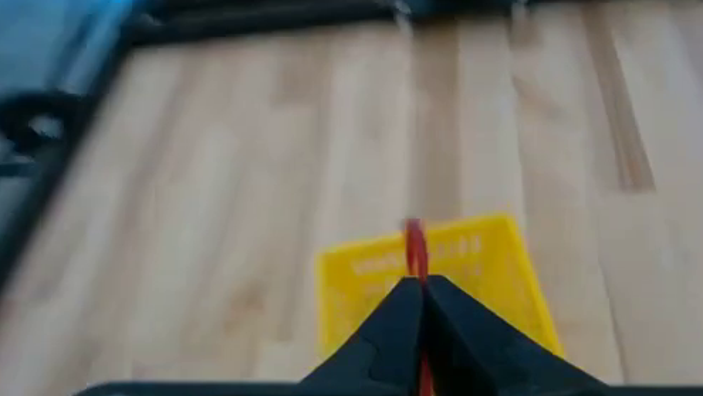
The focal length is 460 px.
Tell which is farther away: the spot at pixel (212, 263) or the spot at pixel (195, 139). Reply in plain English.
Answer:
In terms of distance to the camera, between the spot at pixel (212, 263) and the spot at pixel (195, 139) the larger belongs to the spot at pixel (195, 139).
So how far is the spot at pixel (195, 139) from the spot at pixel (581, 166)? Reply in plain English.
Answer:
Taking depth into account, the spot at pixel (195, 139) and the spot at pixel (581, 166) are 33 cm apart.
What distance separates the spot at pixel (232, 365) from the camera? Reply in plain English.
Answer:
The distance between the lens and the spot at pixel (232, 365) is 30 cm.
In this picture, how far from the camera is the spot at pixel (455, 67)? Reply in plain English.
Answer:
Relative to the camera, the spot at pixel (455, 67) sits at a depth of 41 cm.
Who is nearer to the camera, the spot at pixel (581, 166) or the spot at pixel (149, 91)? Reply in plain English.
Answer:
Comparing the spot at pixel (581, 166) with the spot at pixel (149, 91), the nearer to the camera is the spot at pixel (581, 166).
